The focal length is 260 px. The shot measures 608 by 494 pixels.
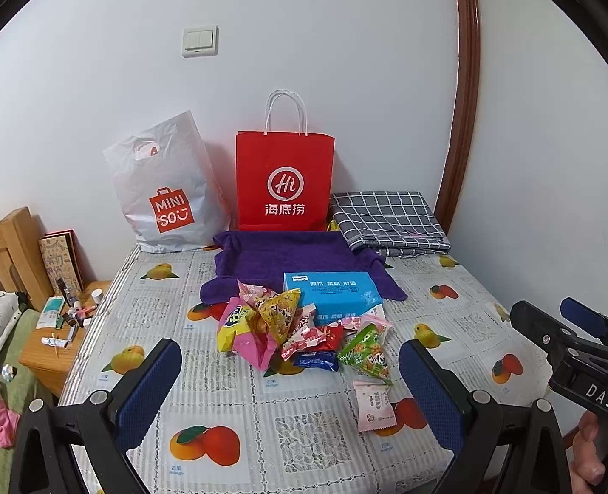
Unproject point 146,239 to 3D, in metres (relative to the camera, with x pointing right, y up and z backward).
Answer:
(-0.381, 0.024, -0.553)

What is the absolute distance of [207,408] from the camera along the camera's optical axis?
26.4 cm

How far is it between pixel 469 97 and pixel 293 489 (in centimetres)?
103.6

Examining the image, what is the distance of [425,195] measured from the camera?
843mm

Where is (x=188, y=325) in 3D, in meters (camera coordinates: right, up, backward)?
(-0.192, -0.128, -0.391)

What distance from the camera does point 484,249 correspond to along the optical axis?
0.703m

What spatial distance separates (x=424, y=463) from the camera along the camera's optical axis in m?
0.209

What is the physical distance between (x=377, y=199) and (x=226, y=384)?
66.3 centimetres

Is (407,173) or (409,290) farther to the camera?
(407,173)

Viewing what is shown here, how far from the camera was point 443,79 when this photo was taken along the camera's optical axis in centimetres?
63.0

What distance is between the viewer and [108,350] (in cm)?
30.3

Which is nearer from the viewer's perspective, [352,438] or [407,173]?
[352,438]

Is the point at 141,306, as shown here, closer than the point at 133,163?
Yes

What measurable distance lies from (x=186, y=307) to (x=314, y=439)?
1.023ft

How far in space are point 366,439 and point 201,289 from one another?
14.33 inches

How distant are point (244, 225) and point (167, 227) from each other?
193 millimetres

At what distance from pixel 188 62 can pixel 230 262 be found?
0.517 metres

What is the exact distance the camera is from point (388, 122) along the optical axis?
2.248 feet

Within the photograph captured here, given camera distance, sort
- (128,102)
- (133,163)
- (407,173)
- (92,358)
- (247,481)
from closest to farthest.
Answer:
(247,481) < (92,358) < (133,163) < (128,102) < (407,173)

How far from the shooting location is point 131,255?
1.830 ft

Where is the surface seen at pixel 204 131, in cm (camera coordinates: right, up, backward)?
(-25.0, 30.4, -59.3)

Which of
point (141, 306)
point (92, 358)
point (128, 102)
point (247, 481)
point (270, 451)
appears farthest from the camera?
point (128, 102)

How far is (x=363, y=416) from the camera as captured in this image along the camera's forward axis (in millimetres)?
265
